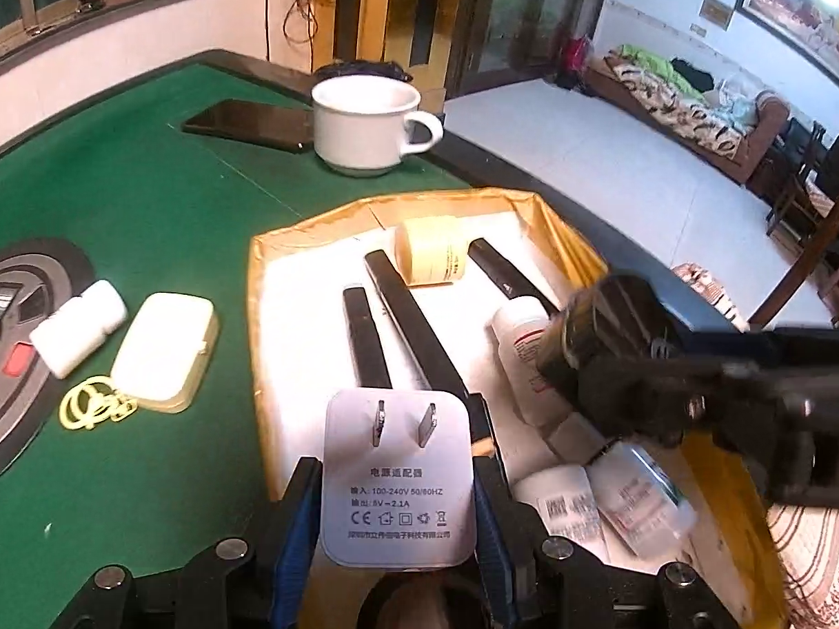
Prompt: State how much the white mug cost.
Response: The photo can't show what the mug cost, so I can't tell.

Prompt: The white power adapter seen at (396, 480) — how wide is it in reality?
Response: About 0.039 meters

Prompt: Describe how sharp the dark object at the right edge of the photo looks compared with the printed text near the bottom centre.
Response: The dark object at the right looks blurry, while the printed text is fairly sharp.

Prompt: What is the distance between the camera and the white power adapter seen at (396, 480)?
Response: About 0.106 meters

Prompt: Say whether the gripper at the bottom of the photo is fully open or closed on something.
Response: It is closed on a white power adapter, with a finger on each side of it.

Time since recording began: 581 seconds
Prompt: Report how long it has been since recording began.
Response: It has been 581 seconds since recording began.

